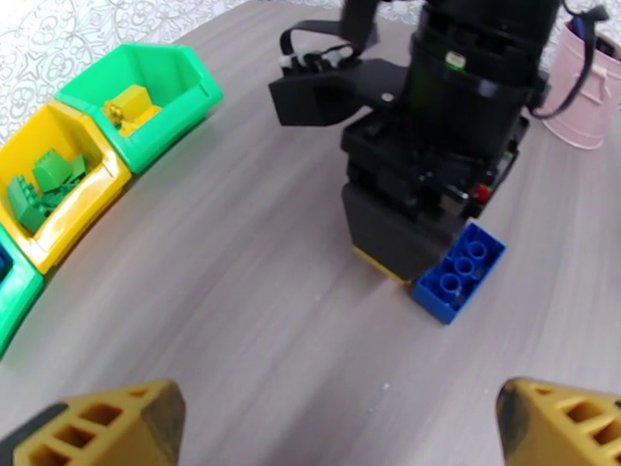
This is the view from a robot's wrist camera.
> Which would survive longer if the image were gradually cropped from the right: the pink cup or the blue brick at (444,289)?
the blue brick
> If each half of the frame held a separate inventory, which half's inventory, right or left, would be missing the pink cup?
left
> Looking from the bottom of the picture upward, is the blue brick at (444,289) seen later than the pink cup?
no
